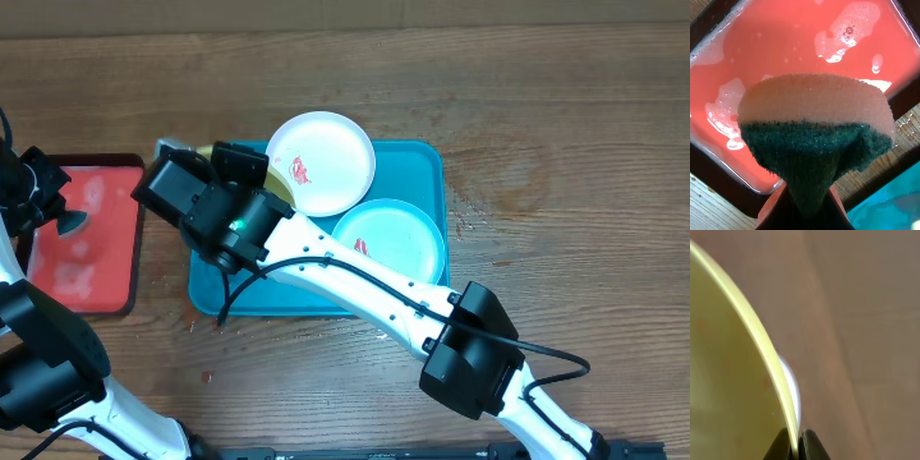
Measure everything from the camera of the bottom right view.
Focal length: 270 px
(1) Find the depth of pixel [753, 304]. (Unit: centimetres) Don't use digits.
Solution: Thirty-five centimetres.
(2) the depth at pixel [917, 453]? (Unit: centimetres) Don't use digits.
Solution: Fifty-eight centimetres.
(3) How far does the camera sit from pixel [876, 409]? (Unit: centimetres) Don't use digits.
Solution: Fifty-eight centimetres.
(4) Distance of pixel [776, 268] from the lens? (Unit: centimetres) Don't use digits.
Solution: Thirty-nine centimetres.
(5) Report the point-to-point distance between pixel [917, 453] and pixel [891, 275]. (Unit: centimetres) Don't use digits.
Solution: Thirty-nine centimetres.
